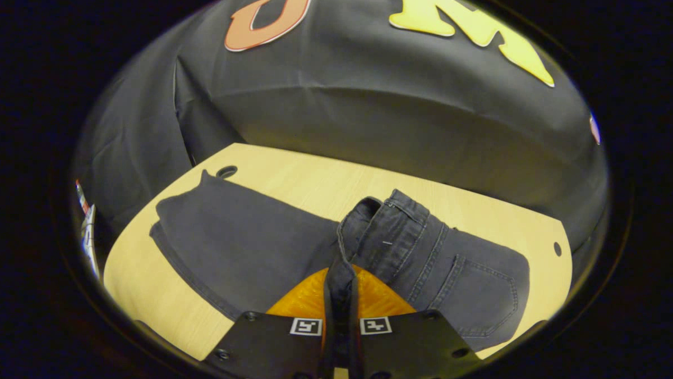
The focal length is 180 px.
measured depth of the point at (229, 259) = 17.2 centimeters.
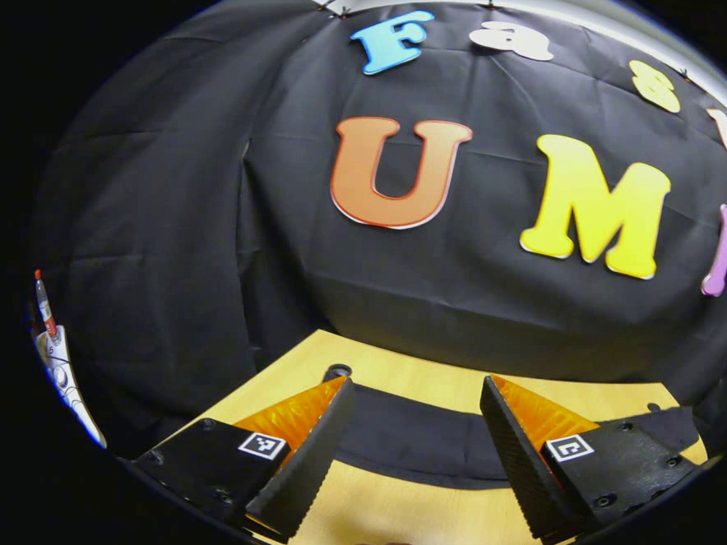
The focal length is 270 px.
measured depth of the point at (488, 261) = 53.8 centimeters.
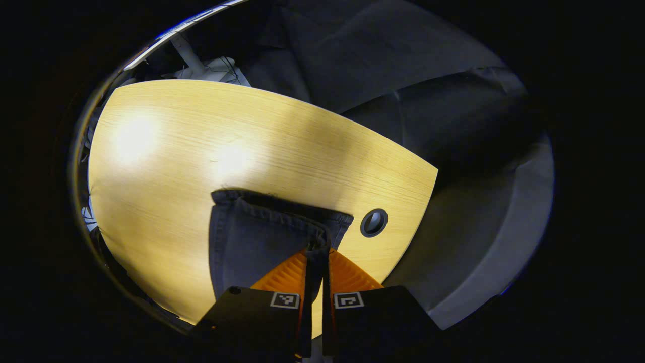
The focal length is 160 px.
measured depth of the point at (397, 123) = 51.5 centimeters.
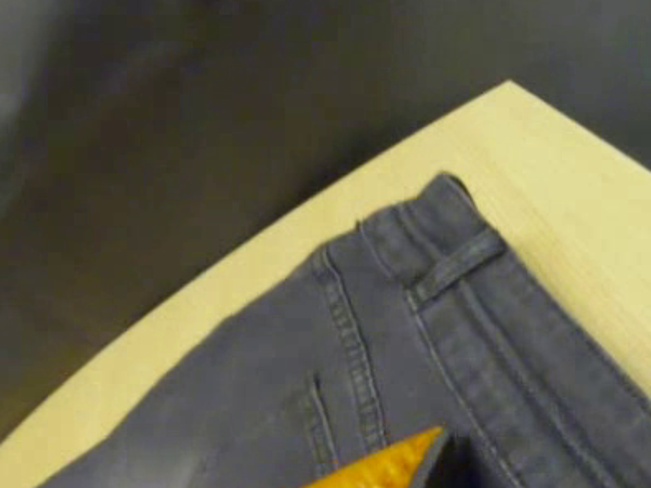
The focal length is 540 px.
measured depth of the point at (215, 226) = 49.8 centimeters.
